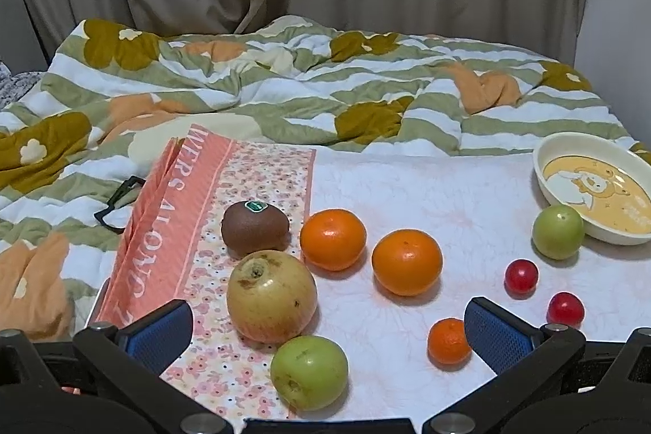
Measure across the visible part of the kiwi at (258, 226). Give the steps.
Real span: about 6.3 cm
Opposite edges: (221, 230), (288, 223)
Span in the image = sqrt((288 - 221)^2 + (230 - 223)^2) = 67 px
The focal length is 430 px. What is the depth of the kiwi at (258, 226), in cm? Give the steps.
Depth = focal length * real span / span in the image = 430 * 6.3 / 67 = 40.4 cm
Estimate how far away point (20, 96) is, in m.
1.029
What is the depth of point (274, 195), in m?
0.468
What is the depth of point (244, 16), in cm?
139.4
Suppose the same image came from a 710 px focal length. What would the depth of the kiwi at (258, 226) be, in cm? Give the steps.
Depth = focal length * real span / span in the image = 710 * 6.3 / 67 = 66.8 cm
